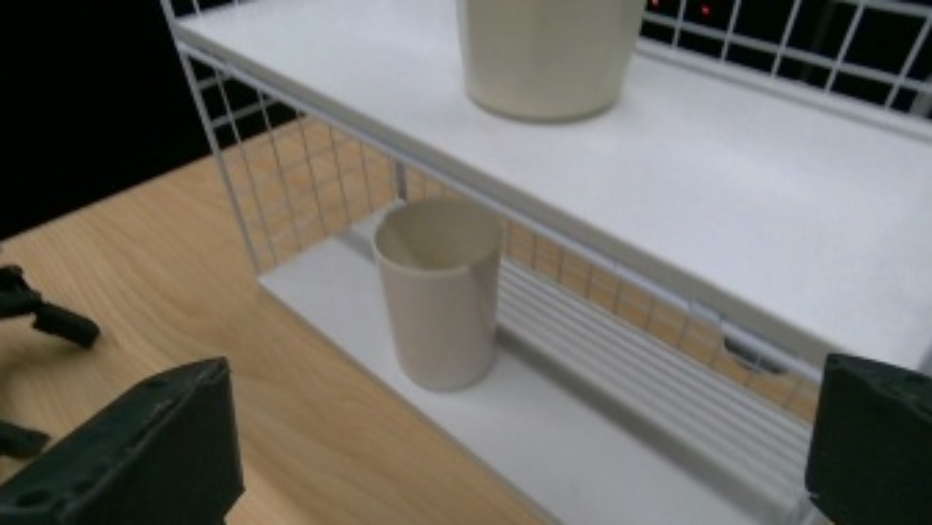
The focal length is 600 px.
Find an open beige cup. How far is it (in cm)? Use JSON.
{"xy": [441, 291], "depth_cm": 31.8}
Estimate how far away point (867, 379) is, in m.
0.077
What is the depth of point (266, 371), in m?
0.421
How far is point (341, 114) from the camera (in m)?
0.272
